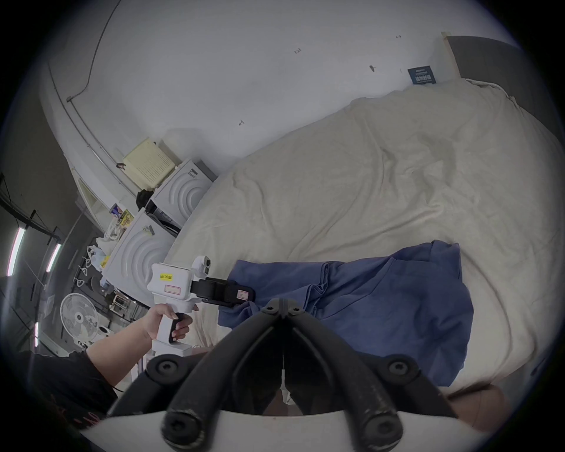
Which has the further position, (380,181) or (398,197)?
(380,181)

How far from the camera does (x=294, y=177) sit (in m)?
0.526

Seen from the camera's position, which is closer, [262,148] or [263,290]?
[263,290]

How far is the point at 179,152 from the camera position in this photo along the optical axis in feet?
4.696

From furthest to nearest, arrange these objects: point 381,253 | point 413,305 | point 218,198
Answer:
point 218,198, point 381,253, point 413,305

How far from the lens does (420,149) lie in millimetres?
275

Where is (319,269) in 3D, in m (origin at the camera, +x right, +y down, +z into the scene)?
(0.058, 0.069, 0.254)

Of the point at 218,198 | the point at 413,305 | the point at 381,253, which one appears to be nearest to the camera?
the point at 413,305

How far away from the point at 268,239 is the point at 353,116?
66.3cm

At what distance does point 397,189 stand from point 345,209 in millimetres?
114

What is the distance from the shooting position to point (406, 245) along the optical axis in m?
0.210

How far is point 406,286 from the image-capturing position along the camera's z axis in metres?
0.162

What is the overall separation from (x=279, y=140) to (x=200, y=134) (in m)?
0.794

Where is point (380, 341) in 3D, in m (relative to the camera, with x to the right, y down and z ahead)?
(0.115, 0.136, 0.144)

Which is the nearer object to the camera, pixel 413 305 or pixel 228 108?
pixel 413 305

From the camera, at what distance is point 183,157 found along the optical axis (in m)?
1.481

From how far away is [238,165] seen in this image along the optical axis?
1.157 m

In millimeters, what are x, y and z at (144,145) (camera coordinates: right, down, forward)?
(-1318, -772, 1106)

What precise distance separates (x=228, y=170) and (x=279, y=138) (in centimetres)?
49.7

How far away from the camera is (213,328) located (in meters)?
0.341

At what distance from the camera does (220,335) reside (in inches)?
12.52

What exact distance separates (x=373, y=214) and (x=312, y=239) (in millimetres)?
128

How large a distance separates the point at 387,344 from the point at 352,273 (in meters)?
0.111
